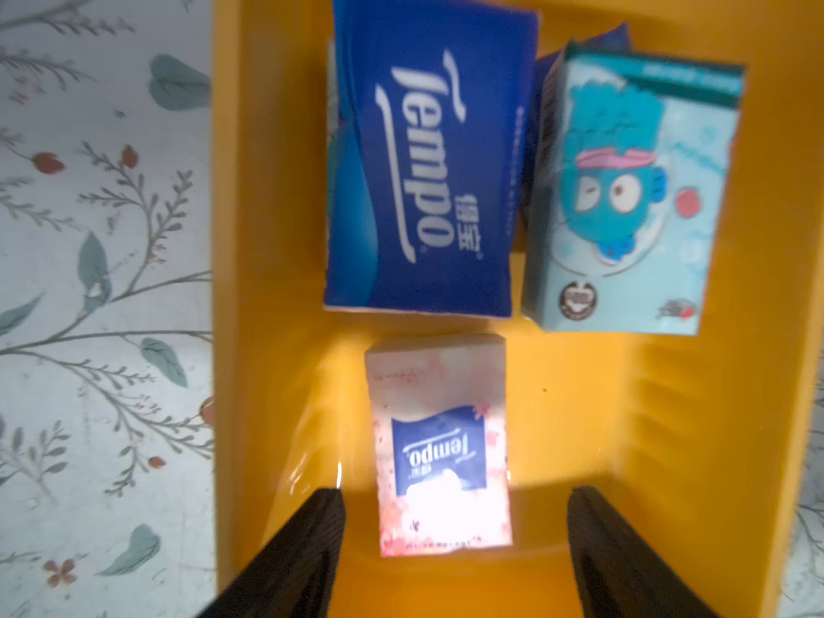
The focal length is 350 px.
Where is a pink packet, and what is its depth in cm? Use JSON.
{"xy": [435, 380], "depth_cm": 12.0}
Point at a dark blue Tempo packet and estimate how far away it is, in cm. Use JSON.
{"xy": [435, 63], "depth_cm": 8.1}
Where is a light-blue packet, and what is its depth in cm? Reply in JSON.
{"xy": [641, 117], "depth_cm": 9.1}
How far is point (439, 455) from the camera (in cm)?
12.2
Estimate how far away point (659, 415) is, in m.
0.14
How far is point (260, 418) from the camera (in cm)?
9.3
